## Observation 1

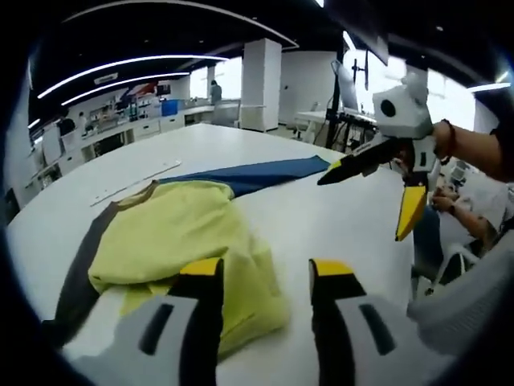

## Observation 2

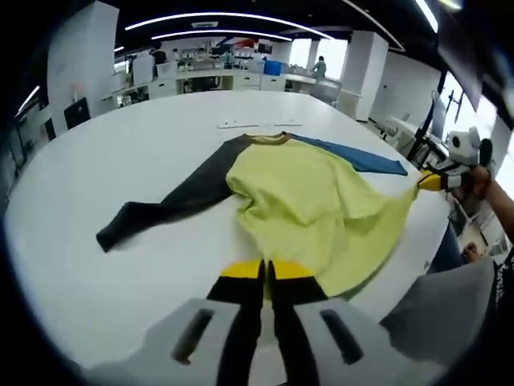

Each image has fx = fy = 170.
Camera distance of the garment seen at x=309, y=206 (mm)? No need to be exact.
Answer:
approximately 261mm
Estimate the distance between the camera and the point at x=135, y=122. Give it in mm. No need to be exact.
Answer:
approximately 505mm
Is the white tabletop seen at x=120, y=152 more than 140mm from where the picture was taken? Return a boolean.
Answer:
true
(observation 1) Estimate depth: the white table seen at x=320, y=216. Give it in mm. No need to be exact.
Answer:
approximately 270mm
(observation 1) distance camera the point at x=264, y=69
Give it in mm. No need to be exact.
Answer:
approximately 3526mm
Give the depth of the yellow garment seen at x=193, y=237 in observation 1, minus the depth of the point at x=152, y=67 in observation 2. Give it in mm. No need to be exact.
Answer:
-1199mm
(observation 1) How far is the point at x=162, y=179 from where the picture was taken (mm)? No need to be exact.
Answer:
approximately 357mm
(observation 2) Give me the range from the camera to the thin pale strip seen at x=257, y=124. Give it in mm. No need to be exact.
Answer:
approximately 530mm
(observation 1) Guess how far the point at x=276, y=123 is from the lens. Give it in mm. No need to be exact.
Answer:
approximately 4535mm
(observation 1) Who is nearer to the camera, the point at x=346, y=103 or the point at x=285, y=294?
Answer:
the point at x=285, y=294
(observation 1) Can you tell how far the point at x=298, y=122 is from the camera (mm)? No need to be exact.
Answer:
approximately 2826mm
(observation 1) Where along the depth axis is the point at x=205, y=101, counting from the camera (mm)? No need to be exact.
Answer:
approximately 4594mm
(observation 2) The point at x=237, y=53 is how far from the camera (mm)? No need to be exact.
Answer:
approximately 4393mm
